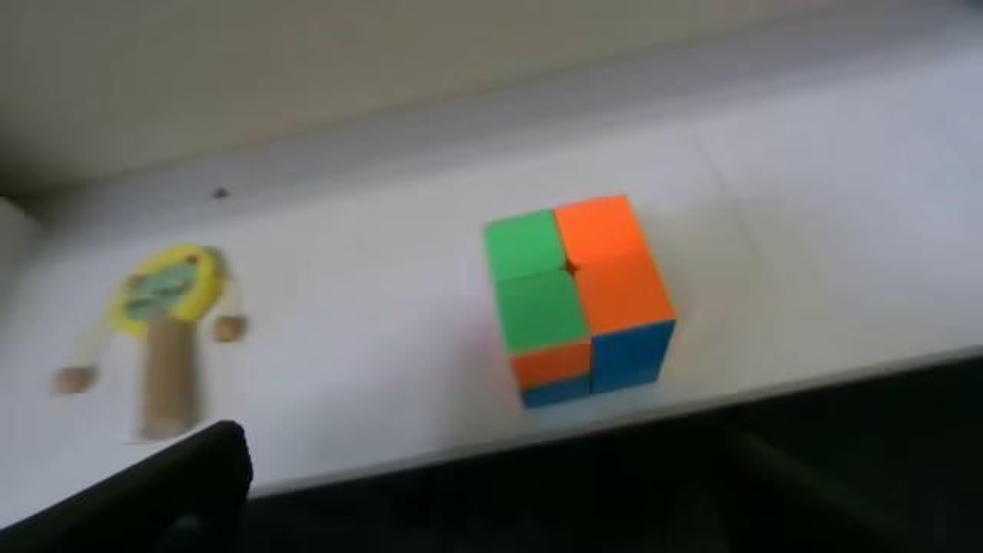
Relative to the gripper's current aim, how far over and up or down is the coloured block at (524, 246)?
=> Right: 10 mm; up: 3 mm.
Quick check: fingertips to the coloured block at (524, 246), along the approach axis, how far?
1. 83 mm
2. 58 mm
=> 1. 83 mm
